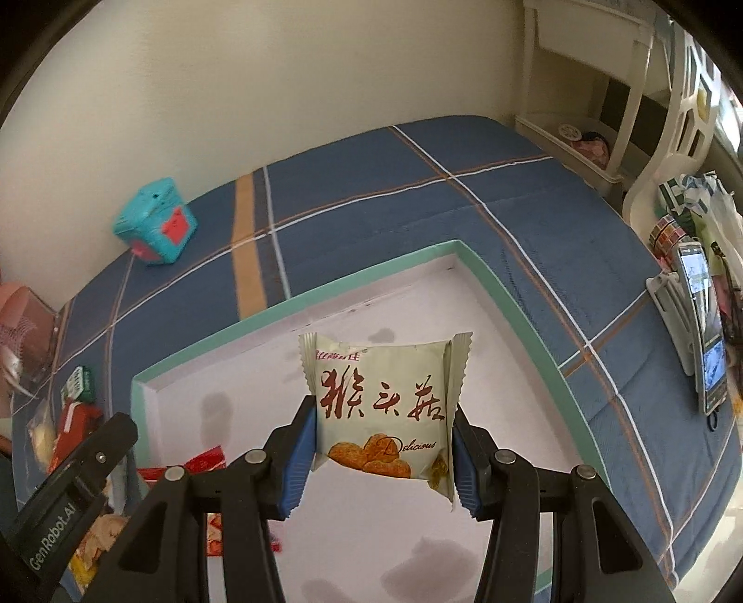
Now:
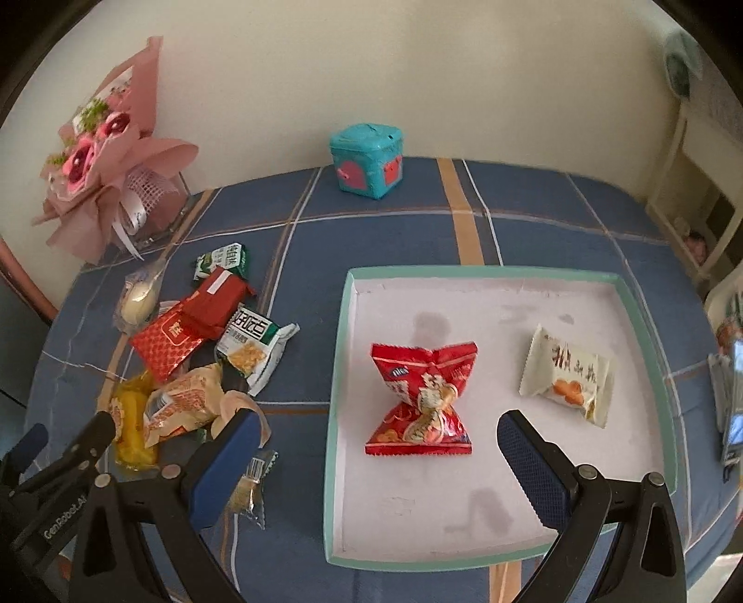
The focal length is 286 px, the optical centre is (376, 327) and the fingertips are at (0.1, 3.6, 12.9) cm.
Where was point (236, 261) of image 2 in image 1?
[80, 387]
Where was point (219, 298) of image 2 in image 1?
[73, 433]
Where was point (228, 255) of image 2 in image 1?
[75, 383]
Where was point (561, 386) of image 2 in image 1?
[345, 457]
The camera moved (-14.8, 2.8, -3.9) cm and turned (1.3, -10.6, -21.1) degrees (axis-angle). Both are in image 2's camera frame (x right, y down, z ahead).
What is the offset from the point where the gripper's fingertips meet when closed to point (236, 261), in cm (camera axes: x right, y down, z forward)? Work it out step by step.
In image 1: (80, 387)
Lens distortion: too large to triangulate
Depth by eye ≈ 28.4 cm
Right of the camera ≈ -15.5 cm
Down from the camera ≈ -7.3 cm
Offset = (right, down, depth) − fingertips = (-15.5, -7.3, 28.4) − (0.1, 3.6, 12.9) = (-15.6, -10.9, 15.5) cm
Between the fingers? no
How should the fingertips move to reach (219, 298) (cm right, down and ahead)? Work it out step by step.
In image 1: (73, 433)
Lens distortion: too large to triangulate
Depth by eye ≈ 23.7 cm
Right of the camera ≈ -14.6 cm
Down from the camera ≈ -2.7 cm
Offset = (right, down, depth) − fingertips = (-14.6, -2.7, 23.7) − (0.1, 3.6, 12.9) = (-14.7, -6.3, 10.8) cm
Between the fingers? no
